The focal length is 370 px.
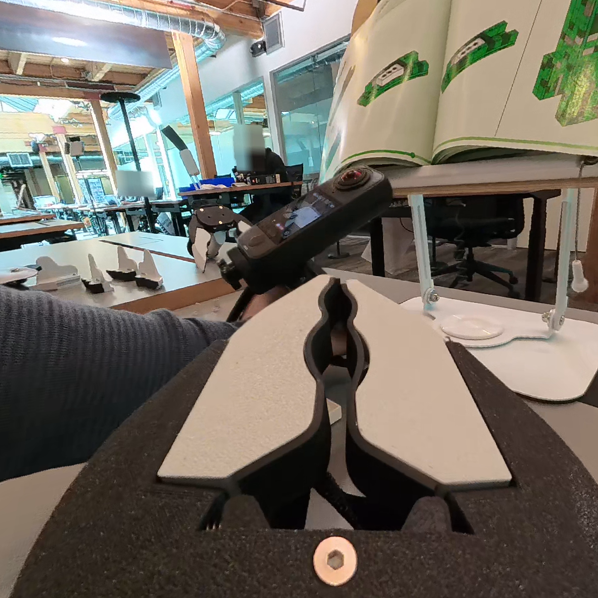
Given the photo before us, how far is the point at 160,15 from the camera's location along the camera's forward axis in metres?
4.367

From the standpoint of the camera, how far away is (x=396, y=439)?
0.067 m

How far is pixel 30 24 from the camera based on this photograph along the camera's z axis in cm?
426.5

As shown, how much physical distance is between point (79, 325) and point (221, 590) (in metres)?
0.177

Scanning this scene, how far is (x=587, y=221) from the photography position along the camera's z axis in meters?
2.895

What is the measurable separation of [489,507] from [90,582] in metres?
0.060

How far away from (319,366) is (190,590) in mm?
63

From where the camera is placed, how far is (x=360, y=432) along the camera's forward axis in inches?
2.74

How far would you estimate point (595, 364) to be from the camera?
273 mm

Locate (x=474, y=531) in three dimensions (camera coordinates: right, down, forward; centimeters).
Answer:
(2.8, 3.6, 5.2)

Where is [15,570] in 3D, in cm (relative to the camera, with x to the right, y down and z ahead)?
(-13.7, 13.5, 19.5)

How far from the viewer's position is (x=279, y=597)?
1.79 inches

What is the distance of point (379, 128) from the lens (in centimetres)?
31.5

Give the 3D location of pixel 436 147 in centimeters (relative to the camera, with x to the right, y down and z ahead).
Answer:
(11.8, -12.5, 29.6)

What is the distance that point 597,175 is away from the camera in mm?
225
